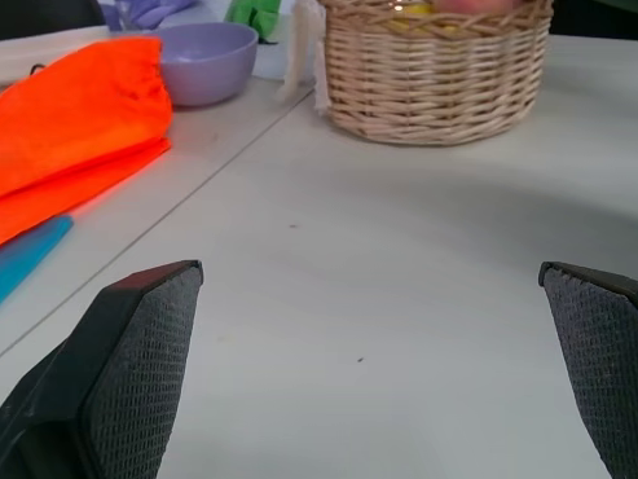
- depth diff the spot at x=47, y=232 - the spot at x=146, y=363: 11 inches
- nearer item, the spot at x=363, y=187 vs the spot at x=95, y=277: The spot at x=95, y=277
- dist the spot at x=47, y=232 to the spot at x=372, y=67: 10 inches
- distance from camera to the spot at x=373, y=93: 16 inches
- camera-to-spot at x=33, y=155 distance: 15 inches
- the spot at x=372, y=67 depth (from camera): 15 inches
